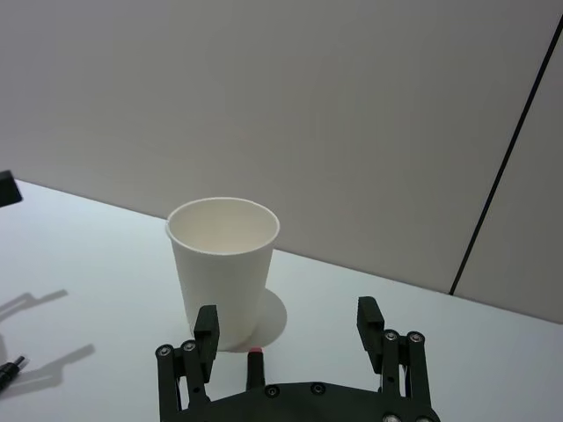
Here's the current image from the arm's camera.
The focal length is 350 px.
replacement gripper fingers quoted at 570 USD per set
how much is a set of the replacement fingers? A set is quoted at 570 USD.
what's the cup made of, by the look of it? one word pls Paper
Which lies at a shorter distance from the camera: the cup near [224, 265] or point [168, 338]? The cup near [224, 265].
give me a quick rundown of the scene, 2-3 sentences A plain white cup stands upright and open on a white table, with a pale grey panel behind it. The black gripper's two fingers are open at the bottom of the view, and a black stub with a red tip sits between them. Some dark parts and shadows show at the left edge, and a thin black line runs down the panel on the right.
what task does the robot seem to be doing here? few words Probably reaching to grasp the cup
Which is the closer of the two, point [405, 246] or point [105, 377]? Point [105, 377].
